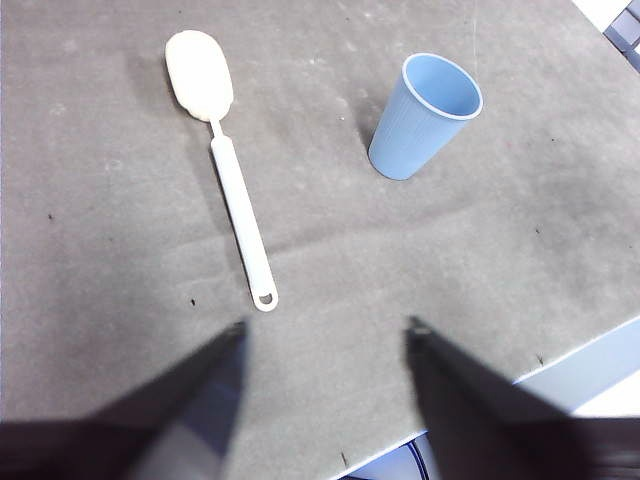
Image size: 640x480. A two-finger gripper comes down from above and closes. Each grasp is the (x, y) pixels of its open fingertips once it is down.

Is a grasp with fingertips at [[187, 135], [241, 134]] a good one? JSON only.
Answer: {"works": true}

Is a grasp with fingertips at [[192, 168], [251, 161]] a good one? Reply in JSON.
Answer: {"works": true}

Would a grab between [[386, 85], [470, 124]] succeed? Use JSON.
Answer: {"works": true}

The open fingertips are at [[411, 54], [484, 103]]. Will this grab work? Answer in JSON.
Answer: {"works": false, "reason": "misses"}

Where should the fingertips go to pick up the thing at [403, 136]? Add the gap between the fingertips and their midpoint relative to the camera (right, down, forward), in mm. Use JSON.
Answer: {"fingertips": [[388, 81], [467, 134]], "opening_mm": 90, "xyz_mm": [95, -125, 429]}

